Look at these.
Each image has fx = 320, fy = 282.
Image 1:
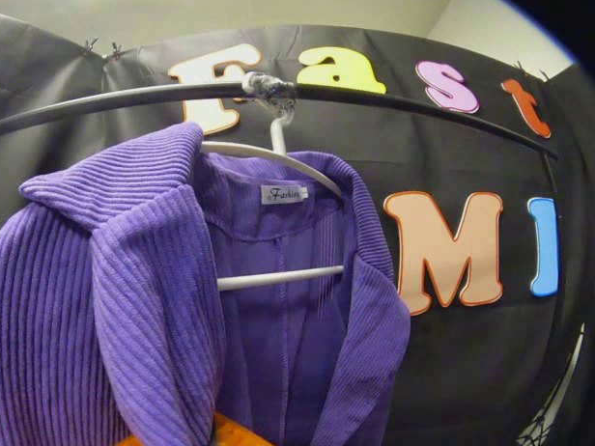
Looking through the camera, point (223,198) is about 176 mm away.
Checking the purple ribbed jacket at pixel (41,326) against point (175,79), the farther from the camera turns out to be point (175,79).
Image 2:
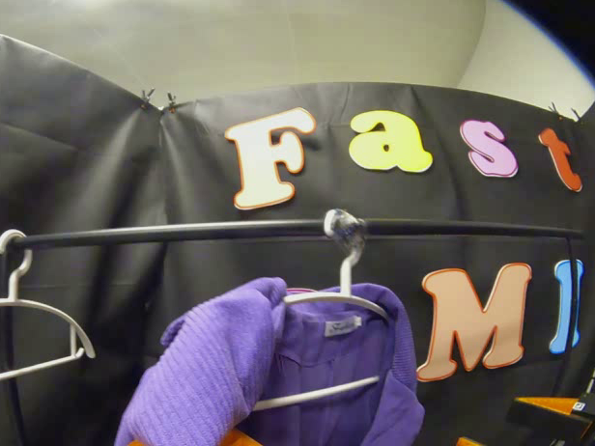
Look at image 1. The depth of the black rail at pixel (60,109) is 184 mm.
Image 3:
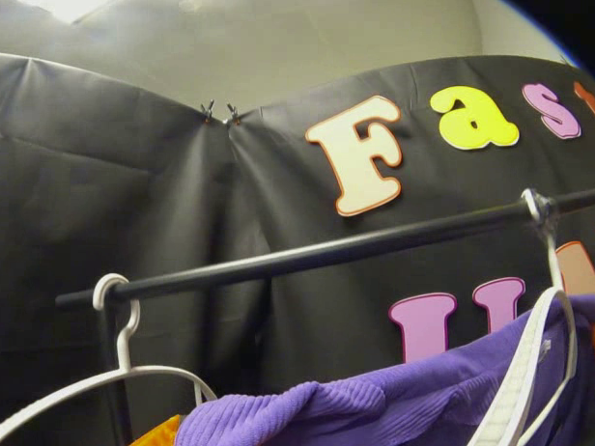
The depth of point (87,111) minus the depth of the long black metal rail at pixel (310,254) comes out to 319 mm.
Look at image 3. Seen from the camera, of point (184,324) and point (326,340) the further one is point (326,340).
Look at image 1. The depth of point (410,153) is 653 mm.
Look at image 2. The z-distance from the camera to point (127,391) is 573 mm.
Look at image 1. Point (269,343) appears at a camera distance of 197 mm.
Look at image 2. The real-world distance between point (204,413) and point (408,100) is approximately 999 mm.
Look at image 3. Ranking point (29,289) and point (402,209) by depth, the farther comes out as point (402,209).
